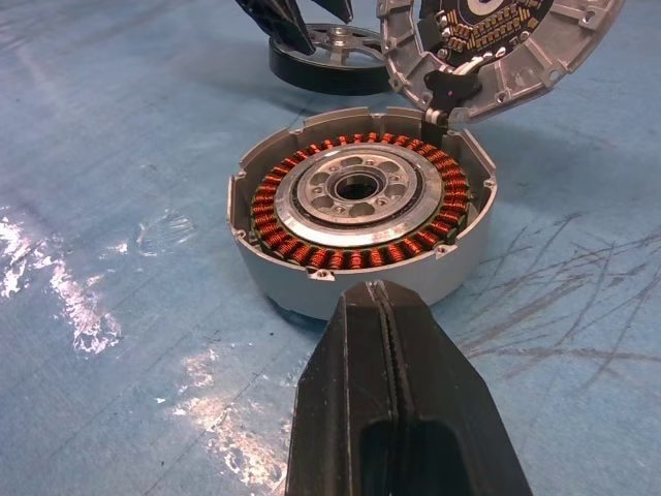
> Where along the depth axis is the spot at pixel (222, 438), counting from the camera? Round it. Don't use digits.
fourteen centimetres
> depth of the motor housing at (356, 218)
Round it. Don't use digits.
sixteen centimetres
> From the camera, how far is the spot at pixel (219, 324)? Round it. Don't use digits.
seventeen centimetres
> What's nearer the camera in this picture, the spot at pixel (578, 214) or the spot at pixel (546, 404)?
the spot at pixel (546, 404)
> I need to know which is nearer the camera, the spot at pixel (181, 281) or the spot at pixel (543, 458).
the spot at pixel (543, 458)
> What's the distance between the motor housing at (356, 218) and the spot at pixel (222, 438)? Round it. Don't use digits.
nine centimetres
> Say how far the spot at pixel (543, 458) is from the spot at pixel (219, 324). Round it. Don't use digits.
thirteen centimetres
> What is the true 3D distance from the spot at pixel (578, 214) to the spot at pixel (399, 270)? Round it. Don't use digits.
eleven centimetres
